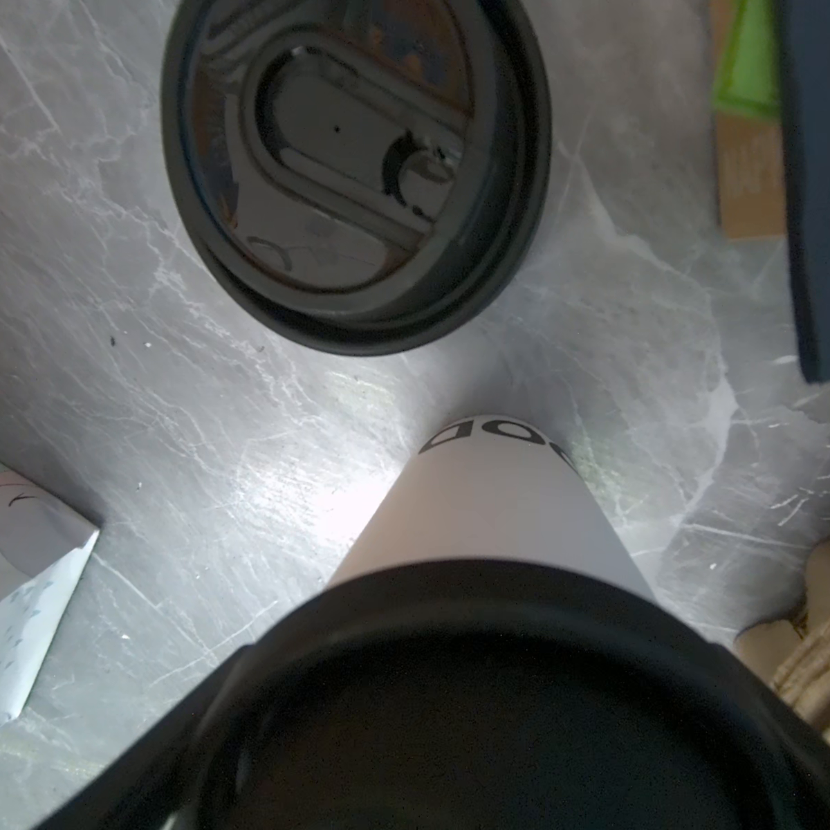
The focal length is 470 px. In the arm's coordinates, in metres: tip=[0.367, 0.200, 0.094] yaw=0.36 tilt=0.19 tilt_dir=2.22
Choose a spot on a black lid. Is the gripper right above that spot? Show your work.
Black lid: at (359, 119)
Where the gripper would land: (486, 483)
Gap right in the image ≈ -0.023 m
Gap up in the image ≈ 0.098 m
Image right, in the arm's axes = (cos(yaw), sin(yaw)) = (cos(0.36), sin(0.36)) = (0.936, 0.352)
Image up, in the arm's axes = (-sin(yaw), cos(yaw)) = (-0.352, 0.936)
Move = gap right · image right + gap up · image up = -0.023 · (0.936, 0.352) + 0.098 · (-0.352, 0.936) = (-0.056, 0.084) m
Target = tip + move = (0.367, 0.200) + (-0.056, 0.084) = (0.311, 0.284) m
Length of the move = √((-0.056)² + 0.084²) = 0.101 m
Lined up (within 0.02 m)? 0.101 ≥ 0.02, so no
